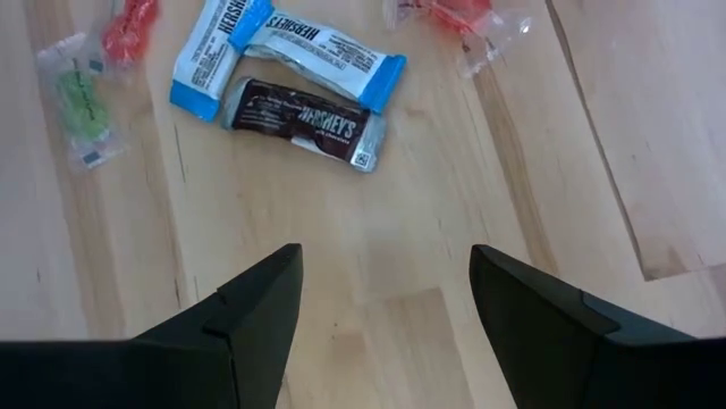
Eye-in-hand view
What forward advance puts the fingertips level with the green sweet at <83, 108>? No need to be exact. 13 cm along the approach axis.
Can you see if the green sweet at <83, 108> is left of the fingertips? yes
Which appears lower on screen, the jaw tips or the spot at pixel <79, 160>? The jaw tips are lower in the 2D image.
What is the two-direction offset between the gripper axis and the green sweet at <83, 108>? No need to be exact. The gripper should go 18 cm to the left and 3 cm up.
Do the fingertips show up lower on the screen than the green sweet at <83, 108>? Yes.
